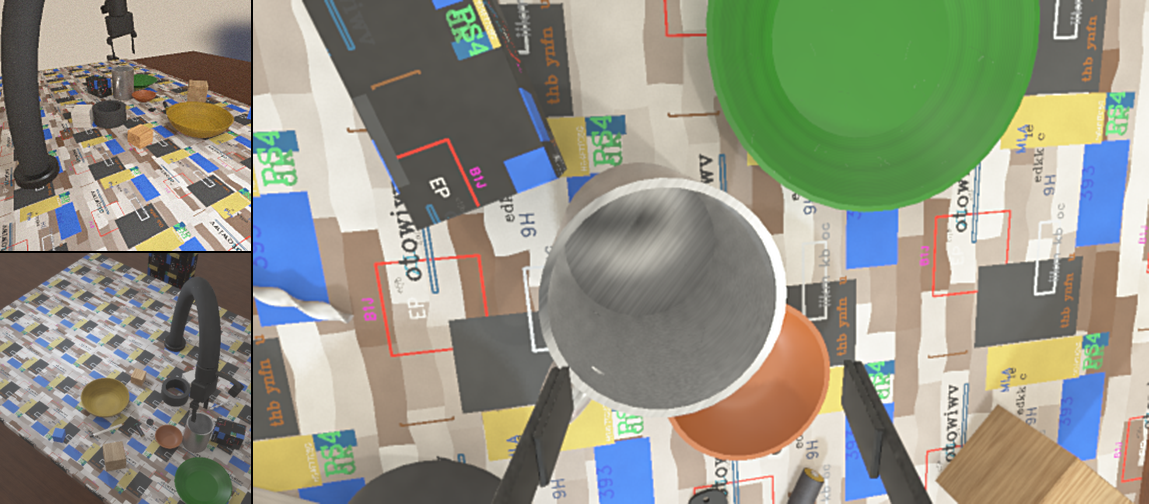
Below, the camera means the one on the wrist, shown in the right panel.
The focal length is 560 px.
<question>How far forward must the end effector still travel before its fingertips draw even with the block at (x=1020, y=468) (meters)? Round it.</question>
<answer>0.13 meters.</answer>
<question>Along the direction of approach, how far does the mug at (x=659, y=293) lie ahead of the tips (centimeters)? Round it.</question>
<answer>15 centimeters.</answer>
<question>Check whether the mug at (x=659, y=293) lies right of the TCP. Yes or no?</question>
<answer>No.</answer>
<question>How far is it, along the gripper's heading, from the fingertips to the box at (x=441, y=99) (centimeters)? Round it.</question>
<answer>8 centimeters.</answer>
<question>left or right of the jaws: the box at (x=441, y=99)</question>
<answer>Left.</answer>
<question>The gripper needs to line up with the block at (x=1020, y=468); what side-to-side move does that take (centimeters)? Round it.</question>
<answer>Right: 18 centimeters.</answer>
